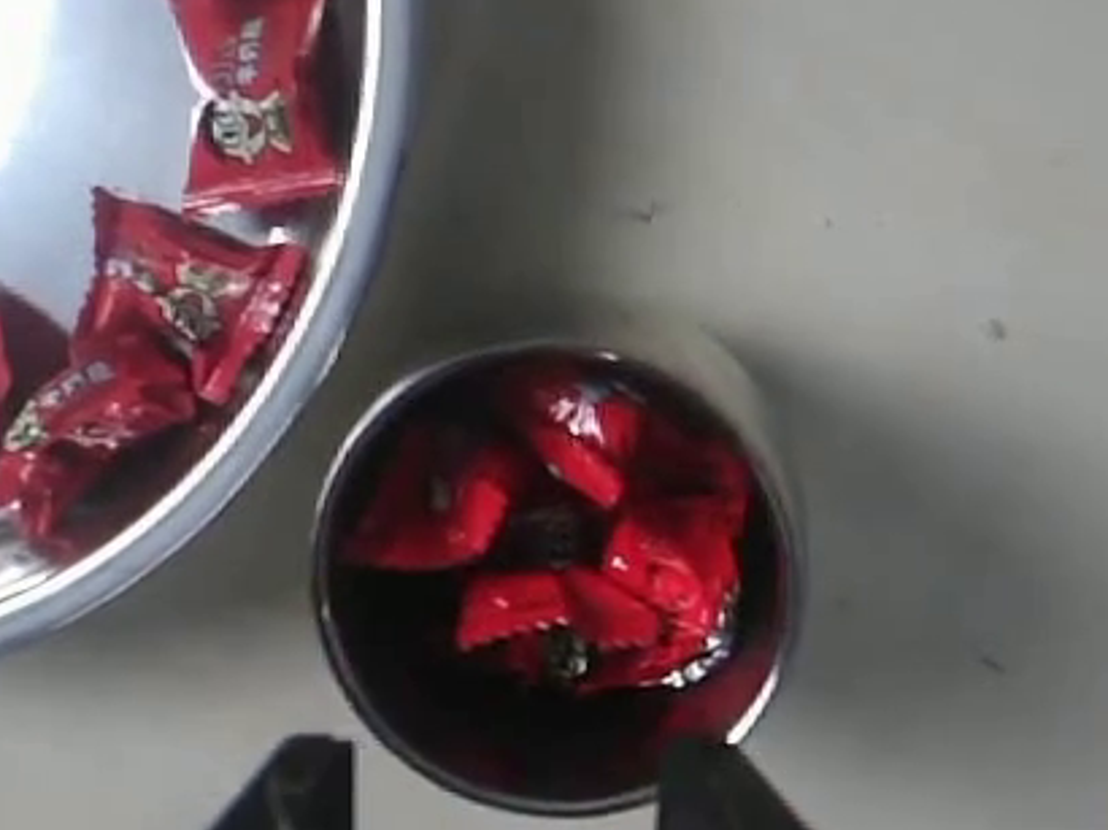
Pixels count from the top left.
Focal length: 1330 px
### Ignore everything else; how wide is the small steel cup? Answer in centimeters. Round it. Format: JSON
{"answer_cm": 7}

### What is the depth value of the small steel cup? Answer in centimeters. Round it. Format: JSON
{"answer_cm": 19}

